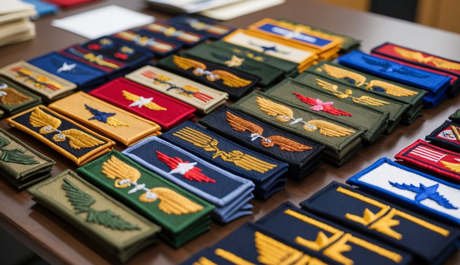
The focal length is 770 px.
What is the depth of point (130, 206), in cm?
56.0
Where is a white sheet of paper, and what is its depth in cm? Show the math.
Position in the image: (102, 21)
Edge pixels: (52, 25), (154, 17)
Apparent size = sqrt((154 - 52)^2 + (25 - 17)^2) = 102 px
True size: about 12.5 cm
Depth = focal length * true size / apparent size = 770 * 12.5 / 102 = 94.4 cm
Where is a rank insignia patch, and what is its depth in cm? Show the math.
Position in the image: (196, 176)
Edge pixels: (135, 144), (251, 208)
Apparent size = sqrt((251 - 135)^2 + (208 - 144)^2) = 132 px
True size: about 10.0 cm
Depth = focal length * true size / apparent size = 770 * 10.0 / 132 = 58.3 cm
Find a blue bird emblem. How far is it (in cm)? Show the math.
Position in the image: (426, 193)
Edge pixels: (388, 181), (457, 207)
Apparent size = sqrt((457 - 388)^2 + (207 - 181)^2) = 74 px
True size: about 5.4 cm
Depth = focal length * true size / apparent size = 770 * 5.4 / 74 = 56.2 cm
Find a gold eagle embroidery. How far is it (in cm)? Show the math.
Position in the image: (223, 154)
Edge pixels: (176, 131), (268, 170)
Apparent size = sqrt((268 - 176)^2 + (170 - 131)^2) = 100 px
True size: about 7.9 cm
Depth = focal length * true size / apparent size = 770 * 7.9 / 100 = 60.8 cm
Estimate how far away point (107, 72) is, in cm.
75.8
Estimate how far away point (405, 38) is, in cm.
85.9
